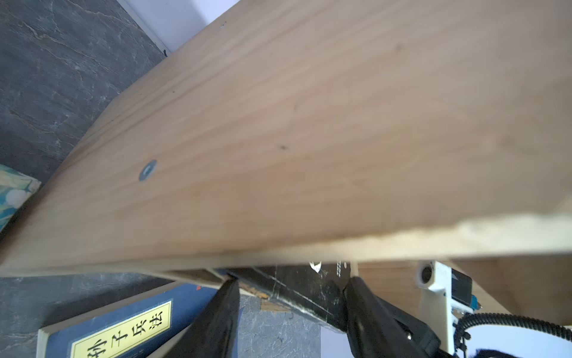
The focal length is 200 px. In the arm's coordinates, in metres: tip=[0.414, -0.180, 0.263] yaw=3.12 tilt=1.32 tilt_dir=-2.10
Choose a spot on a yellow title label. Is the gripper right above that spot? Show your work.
Yellow title label: at (120, 337)
Where the gripper would land: (287, 293)
Gap right in the image ≈ 0.057 m, ignoring height (the point only appears left of the landing spot because of the viewpoint)
Gap up in the image ≈ -0.029 m
Image right, in the arm's axes = (cos(yaw), sin(yaw)) = (cos(3.12), sin(3.12)) = (-1.000, 0.022)
Image up, in the arm's axes = (-sin(yaw), cos(yaw)) = (-0.022, -1.000)
Move = gap right × image right + gap up × image up = 0.057 × (-1.000, 0.022) + (-0.029) × (-0.022, -1.000) = (-0.056, 0.030) m
Target = tip + move = (0.414, -0.180) + (-0.056, 0.030) = (0.358, -0.150) m
Length of the move = √((-0.056)² + 0.030²) = 0.064 m
Lined up (within 0.02 m)? 0.064 ≥ 0.02, so no
